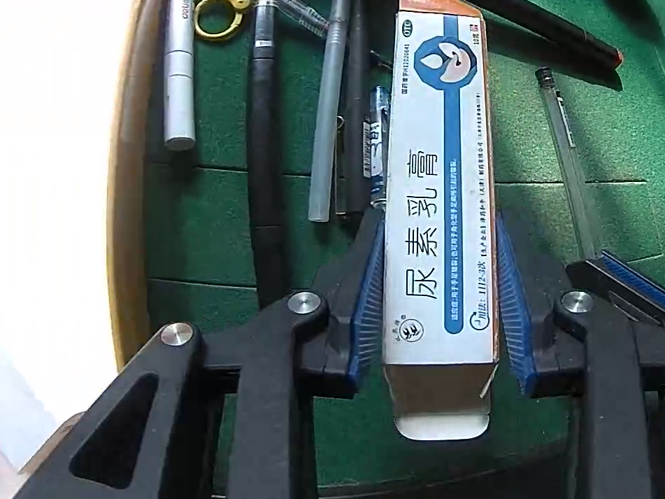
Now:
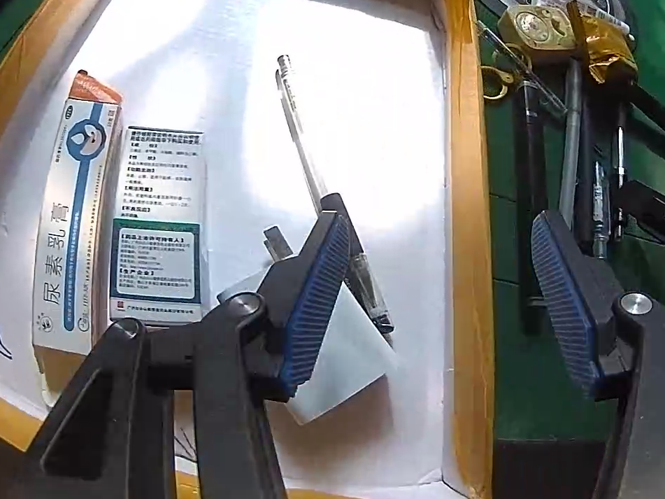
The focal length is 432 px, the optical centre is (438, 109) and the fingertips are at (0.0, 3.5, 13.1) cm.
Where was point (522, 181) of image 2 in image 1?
[249, 139]
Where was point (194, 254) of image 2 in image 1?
out of view
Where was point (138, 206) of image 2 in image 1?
out of view
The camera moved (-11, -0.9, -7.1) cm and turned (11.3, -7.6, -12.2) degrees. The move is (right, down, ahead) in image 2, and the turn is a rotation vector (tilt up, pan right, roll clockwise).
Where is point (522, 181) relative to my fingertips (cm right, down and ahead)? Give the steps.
Match in image 1: (249, 139)
Lens distortion: noticeable, but triangulation still works here
Without the rotation = (249, 139) rotated by (-11.3, 7.6, 12.2) degrees = (299, 188)
Disparity in x = 299 - 522 = -223 px
Pixels from centre = 299 - 438 = -139 px
Depth = (focal length × move right - pixels from centre × move ahead) / disparity = (432 × (-11) - (-139) × (-7.1)) / (-223) = (-4752 - 986.9) / (-223) = -5738.9 / (-223) = 25.7 cm
Right of the camera ≈ 5.1 cm
Down from the camera ≈ 4.4 cm
From the fingertips = (right, down, depth) - fingertips = (5.1, 4.4, 25.7) - (0.0, 3.5, 13.1) = (5.1, 0.9, 12.6) cm
Would closing now pinch that exact spot? no
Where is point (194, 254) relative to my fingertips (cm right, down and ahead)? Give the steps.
Match in image 1: out of view, so can't triangulate
Depth ≈ 12.5 cm
Right of the camera ≈ -8.4 cm
Down from the camera ≈ 5.0 cm
From the fingertips = (right, down, depth) - fingertips = (-8.4, 5.0, 12.5) - (0.0, 3.5, 13.1) = (-8.4, 1.5, -0.6) cm
Would closing now pinch that exact spot? no
